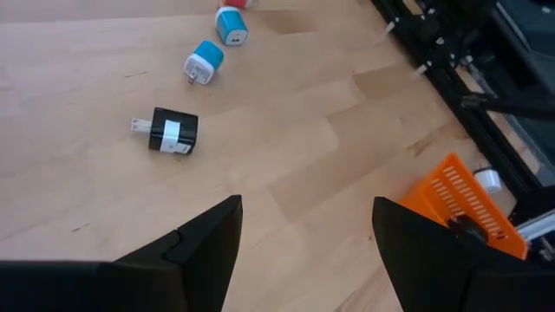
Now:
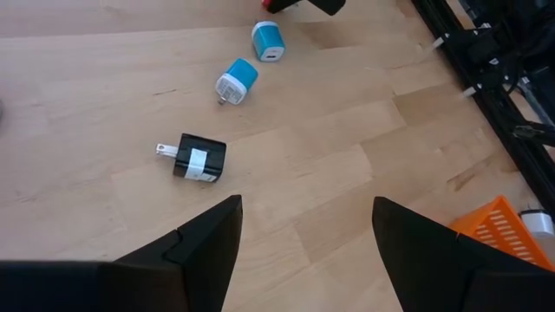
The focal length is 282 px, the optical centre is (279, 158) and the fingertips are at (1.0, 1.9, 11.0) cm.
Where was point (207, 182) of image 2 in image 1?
[182, 154]
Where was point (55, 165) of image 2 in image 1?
[29, 143]
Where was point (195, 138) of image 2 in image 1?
[168, 111]
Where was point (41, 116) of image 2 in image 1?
[12, 98]
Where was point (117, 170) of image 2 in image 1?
[91, 146]
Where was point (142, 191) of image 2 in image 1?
[119, 165]
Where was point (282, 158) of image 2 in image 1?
[254, 131]
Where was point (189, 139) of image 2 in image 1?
[162, 113]
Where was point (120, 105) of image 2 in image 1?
[91, 86]
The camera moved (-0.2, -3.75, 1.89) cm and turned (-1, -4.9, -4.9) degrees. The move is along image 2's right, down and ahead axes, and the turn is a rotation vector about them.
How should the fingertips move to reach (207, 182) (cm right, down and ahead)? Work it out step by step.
In image 1: (182, 154)
Lens distortion: small
Without the rotation = (182, 154) rotated by (1, 4.9, 4.9) degrees = (209, 142)
Disparity in y = 142 - 182 = -40 px
Pixels from centre = 142 - 158 = -16 px
Depth = (focal length * move down - pixels from centre * move ahead) / disparity = (282 * (-3.75) - (-16) * 1.89) / (-40) = (-1057.5 - (-30.24)) / (-40) = -1027.26 / (-40) = 25.7 cm
Right of the camera = (x - centre x) * depth / focal length = (207 - 279) * 25.7 / 282 = -6.6 cm
Down from the camera = (y - centre y) * depth / focal length = (182 - 158) * 25.7 / 282 = 2.2 cm
From the fingertips = (right, down, depth) - fingertips = (-6.6, 2.2, 25.7) - (1.0, 1.9, 11.0) = (-7.6, 0.3, 14.7) cm
Is that point where the fingertips would close? no
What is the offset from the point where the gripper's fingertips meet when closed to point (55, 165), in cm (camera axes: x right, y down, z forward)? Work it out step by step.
In image 1: (29, 143)
Lens distortion: small
Without the rotation = (29, 143) rotated by (1, 4.9, 4.9) degrees = (71, 120)
Disparity in y = 120 - 165 = -45 px
Pixels from centre = 120 - 158 = -38 px
Depth = (focal length * move down - pixels from centre * move ahead) / disparity = (282 * (-3.75) - (-38) * 1.89) / (-45) = (-1057.5 - (-71.82)) / (-45) = -985.68 / (-45) = 21.9 cm
Right of the camera ≈ -17.7 cm
Down from the camera ≈ 0.5 cm
From the fingertips = (right, down, depth) - fingertips = (-17.7, 0.5, 21.9) - (1.0, 1.9, 11.0) = (-18.7, -1.4, 10.9) cm
Is that point where the fingertips would close? no
